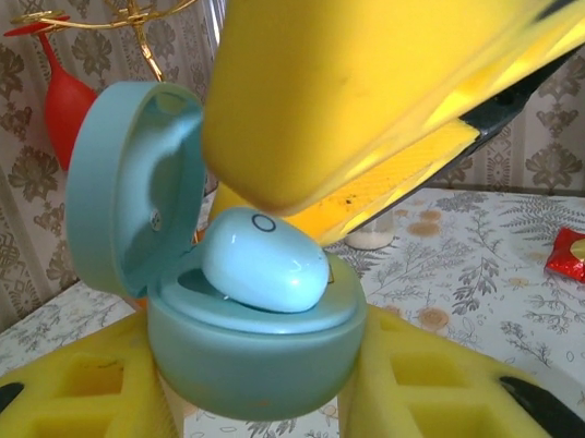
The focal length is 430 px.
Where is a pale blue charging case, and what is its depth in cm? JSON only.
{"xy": [245, 362], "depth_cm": 5.9}
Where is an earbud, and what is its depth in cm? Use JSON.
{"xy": [262, 263], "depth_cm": 6.3}
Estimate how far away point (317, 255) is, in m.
0.07
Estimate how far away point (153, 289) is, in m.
0.07
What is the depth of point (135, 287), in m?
0.07
